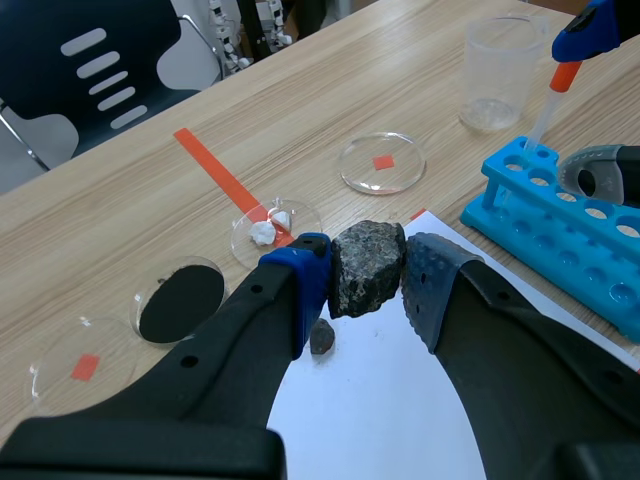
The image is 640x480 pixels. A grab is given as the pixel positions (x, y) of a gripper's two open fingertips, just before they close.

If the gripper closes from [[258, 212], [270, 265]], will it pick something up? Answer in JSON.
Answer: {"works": true}

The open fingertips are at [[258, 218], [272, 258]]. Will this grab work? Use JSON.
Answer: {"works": true}

